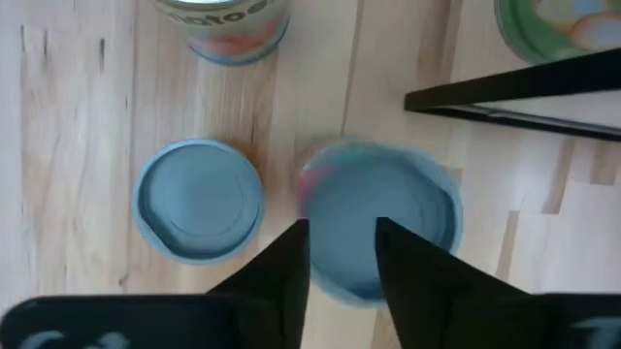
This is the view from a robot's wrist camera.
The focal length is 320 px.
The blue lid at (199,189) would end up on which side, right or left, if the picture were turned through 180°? right
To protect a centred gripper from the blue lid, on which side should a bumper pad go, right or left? left
